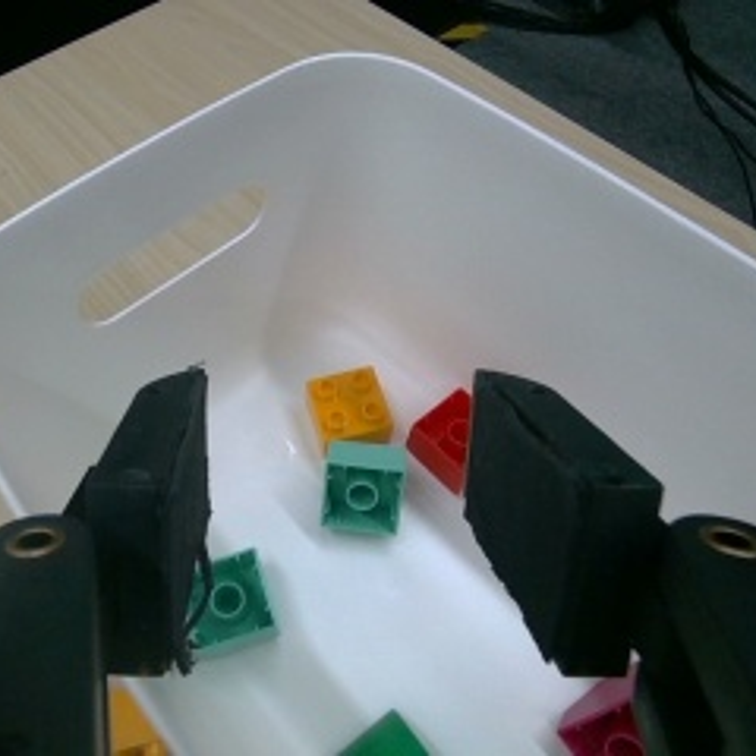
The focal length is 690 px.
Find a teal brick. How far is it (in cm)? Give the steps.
Pixel: (366, 464)
Endpoints: (360, 529), (367, 445)
Apparent span = sqrt((367 - 360)**2 + (529 - 445)**2) = 84 px
Actual span ~ 3.5 cm
Distance = focal length * actual span / apparent span = 690 * 3.5 / 84 = 28.8 cm
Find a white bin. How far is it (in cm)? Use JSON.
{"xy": [448, 253], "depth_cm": 26.7}
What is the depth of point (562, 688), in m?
0.257
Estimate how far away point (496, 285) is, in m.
0.259
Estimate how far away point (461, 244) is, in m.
0.259
